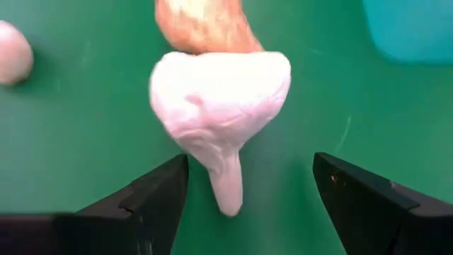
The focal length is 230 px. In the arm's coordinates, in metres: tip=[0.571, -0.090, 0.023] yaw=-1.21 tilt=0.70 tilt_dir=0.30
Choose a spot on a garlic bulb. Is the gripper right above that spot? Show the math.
Garlic bulb: pixel (16, 54)
Spot straight below the gripper: (243, 169)
Gap right in the image ≈ -0.112 m
Gap up in the image ≈ 0.051 m
Image right, in the arm's axes = (cos(yaw), sin(yaw)) = (cos(-1.21), sin(-1.21)) = (0.353, -0.936)
Image up, in the arm's axes = (-sin(yaw), cos(yaw)) = (0.936, 0.353)
Move = gap right × image right + gap up × image up = -0.112 × (0.353, -0.936) + 0.051 × (0.936, 0.353) = (0.008, 0.123) m
New position = tip + move = (0.571, -0.090) + (0.008, 0.123) = (0.579, 0.033) m
Distance to move = √(0.008² + 0.123²) = 0.123 m
Lined up (within 0.02 m)? 0.123 ≥ 0.02, so no
